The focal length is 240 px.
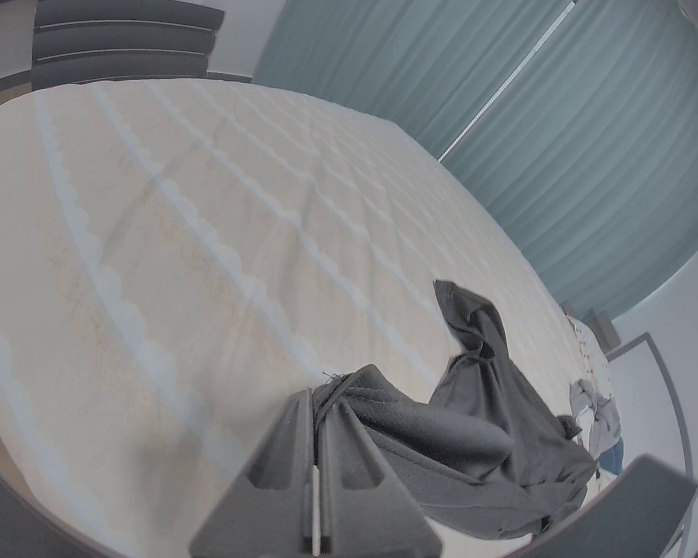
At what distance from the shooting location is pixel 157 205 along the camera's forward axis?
136mm

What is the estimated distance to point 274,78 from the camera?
4.928 ft

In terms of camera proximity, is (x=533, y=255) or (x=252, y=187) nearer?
(x=252, y=187)

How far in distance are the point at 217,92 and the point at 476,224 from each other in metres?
0.74

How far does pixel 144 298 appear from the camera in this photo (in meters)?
0.10

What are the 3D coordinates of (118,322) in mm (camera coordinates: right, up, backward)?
(-119, -24, -88)

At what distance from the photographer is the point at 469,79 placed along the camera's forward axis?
1051 mm

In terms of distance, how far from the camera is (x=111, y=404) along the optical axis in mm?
69

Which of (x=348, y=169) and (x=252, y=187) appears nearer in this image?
(x=252, y=187)

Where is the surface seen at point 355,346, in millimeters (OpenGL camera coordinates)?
(6, -51, -178)

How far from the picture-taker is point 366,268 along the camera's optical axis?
236 millimetres

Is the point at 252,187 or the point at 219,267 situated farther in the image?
the point at 252,187

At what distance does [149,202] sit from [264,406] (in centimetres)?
16.4

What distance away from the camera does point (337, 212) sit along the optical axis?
26.3 centimetres

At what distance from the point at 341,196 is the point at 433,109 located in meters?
1.42

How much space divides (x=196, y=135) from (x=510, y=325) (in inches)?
22.22

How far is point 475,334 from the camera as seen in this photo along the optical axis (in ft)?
0.83

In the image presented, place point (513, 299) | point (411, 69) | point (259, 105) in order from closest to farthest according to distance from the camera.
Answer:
point (259, 105) → point (513, 299) → point (411, 69)

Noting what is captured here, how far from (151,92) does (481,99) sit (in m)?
1.57

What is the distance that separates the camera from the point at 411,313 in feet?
0.79

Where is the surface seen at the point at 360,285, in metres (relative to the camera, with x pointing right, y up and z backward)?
(0.010, -0.006, -0.218)

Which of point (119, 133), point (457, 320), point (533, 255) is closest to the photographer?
point (119, 133)
